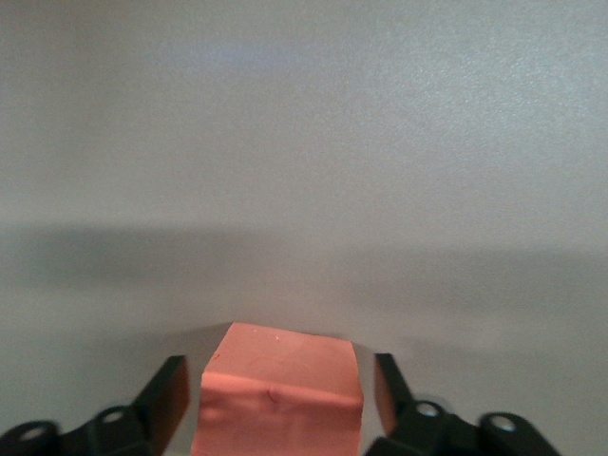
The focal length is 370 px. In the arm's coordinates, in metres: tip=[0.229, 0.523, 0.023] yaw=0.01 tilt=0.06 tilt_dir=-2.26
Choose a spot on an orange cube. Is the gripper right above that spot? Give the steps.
Orange cube: pixel (283, 381)
Spot straight below the gripper: (282, 363)
Error right in the image ≈ 0.003 m
Error up in the image ≈ 0.007 m, after correcting for the viewing angle (in raw pixels, the point is below the landing spot)
Image right, in the arm's axes = (cos(yaw), sin(yaw)) = (cos(0.01), sin(0.01)) = (1.000, 0.010)
Image up, in the arm's axes = (-sin(yaw), cos(yaw)) = (-0.010, 1.000)
Move = error right × image right + error up × image up = 0.003 × (1.000, 0.010) + 0.007 × (-0.010, 1.000) = (0.003, 0.007) m
Target = tip + move = (0.229, 0.523) + (0.003, 0.007) = (0.232, 0.530) m
Length of the move = √(0.003² + 0.007²) = 0.008 m
Lined up (within 0.02 m)? 0.008 < 0.02, so yes
